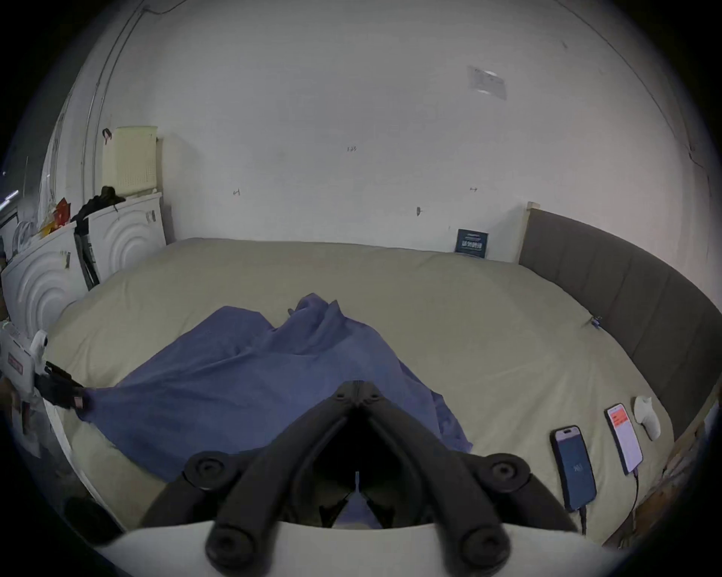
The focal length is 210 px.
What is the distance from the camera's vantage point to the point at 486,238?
100.2cm

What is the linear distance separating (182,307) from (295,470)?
23.14 inches

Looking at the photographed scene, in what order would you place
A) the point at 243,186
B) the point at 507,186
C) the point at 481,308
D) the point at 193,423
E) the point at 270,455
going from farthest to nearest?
the point at 243,186 > the point at 507,186 > the point at 481,308 > the point at 193,423 > the point at 270,455

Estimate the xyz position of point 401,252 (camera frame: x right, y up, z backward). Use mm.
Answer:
(183, 166, -943)

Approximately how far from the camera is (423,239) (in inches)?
41.07

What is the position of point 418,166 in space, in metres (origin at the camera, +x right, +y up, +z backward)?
(0.272, 0.580, -0.888)

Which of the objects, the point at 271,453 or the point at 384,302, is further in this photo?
the point at 384,302

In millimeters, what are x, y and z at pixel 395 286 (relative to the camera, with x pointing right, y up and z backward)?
(99, 9, -611)

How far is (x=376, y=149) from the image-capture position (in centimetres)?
86.6

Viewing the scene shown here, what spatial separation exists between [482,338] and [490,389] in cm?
13.8

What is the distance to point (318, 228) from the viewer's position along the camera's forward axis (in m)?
1.06

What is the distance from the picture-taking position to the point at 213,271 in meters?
0.64

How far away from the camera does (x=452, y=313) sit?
1.587 ft

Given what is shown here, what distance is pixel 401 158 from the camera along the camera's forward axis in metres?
0.88

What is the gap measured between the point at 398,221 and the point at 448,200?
0.27m

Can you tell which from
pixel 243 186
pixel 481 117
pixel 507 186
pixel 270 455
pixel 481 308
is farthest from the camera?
pixel 243 186

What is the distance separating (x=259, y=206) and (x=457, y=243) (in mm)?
1076

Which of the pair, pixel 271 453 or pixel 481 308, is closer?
pixel 271 453

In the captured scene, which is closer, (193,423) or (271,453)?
(271,453)

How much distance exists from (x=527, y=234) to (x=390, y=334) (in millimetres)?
977

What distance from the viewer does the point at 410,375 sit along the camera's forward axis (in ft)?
1.03

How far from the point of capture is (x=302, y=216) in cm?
103.4

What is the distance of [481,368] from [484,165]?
1.00 meters
